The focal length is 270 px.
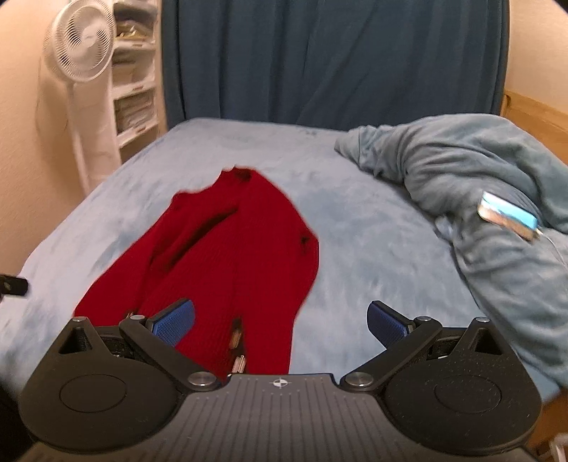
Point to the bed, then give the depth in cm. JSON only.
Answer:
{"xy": [373, 227], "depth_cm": 63.9}

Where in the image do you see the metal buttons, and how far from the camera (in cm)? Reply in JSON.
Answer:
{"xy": [236, 350], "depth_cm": 27.8}

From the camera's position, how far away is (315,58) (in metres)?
1.207

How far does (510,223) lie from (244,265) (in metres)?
0.571

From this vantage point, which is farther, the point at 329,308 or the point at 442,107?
the point at 442,107

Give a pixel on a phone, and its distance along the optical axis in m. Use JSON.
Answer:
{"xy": [508, 215], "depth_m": 0.443}

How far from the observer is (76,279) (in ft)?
1.268

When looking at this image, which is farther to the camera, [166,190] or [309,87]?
[309,87]

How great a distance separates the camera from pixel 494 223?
1.488ft

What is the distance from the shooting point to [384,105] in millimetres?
1311

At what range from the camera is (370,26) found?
1065mm

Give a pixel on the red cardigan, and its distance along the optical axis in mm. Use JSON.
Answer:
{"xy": [233, 263], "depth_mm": 447}

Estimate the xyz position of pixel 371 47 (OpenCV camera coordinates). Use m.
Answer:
(0.469, -0.988, 1.133)

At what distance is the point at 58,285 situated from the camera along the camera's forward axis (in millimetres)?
365

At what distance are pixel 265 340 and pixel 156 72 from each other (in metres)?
1.560

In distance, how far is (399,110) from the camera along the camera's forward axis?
52.10 inches

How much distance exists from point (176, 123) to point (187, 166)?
0.760 m

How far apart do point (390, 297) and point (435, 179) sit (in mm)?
409

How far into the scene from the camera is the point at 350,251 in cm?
55.1

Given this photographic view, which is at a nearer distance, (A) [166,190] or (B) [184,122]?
(A) [166,190]

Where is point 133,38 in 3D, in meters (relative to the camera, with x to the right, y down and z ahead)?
(-0.721, -0.941, 0.891)

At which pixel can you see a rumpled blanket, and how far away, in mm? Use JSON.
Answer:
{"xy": [461, 170], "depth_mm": 585}
